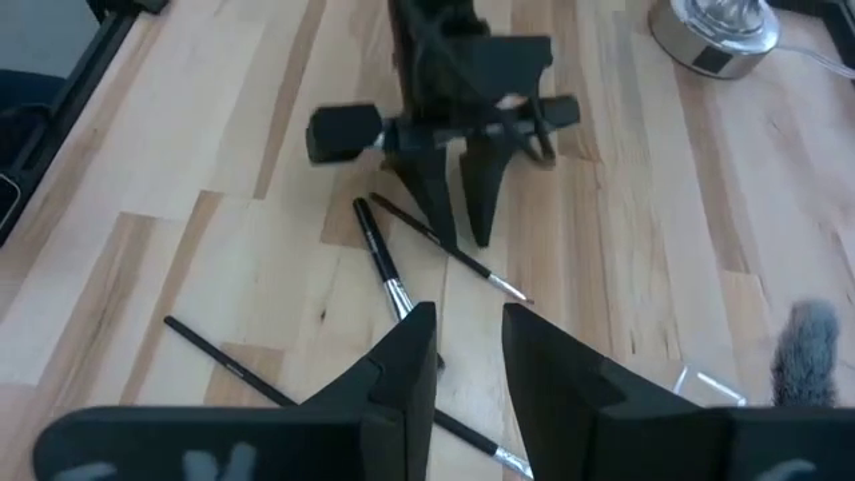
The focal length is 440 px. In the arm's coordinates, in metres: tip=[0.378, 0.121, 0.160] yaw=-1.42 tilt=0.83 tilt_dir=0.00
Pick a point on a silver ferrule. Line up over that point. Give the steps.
Silver ferrule: at (502, 456)
Going straight down, the gripper lands at: (398, 395)
Gap right in the picture ≈ 0.062 m
Gap up in the picture ≈ -0.032 m
Picture right, in the arm's axes = (cos(yaw), sin(yaw)) = (cos(-1.42), sin(-1.42)) = (0.150, -0.989)
Picture up, in the arm's axes = (-sin(yaw), cos(yaw)) = (0.989, 0.150)
Move = gap right · picture right + gap up · picture up = 0.062 · (0.150, -0.989) + (-0.032) · (0.989, 0.150) = (-0.022, -0.066) m
Goal = tip + move = (0.378, 0.121) + (-0.022, -0.066) = (0.356, 0.055) m
Length of the move = √((-0.022)² + (-0.066)²) = 0.070 m
Lined up before moving (within 0.02 m)? 0.070 ≥ 0.02, so no
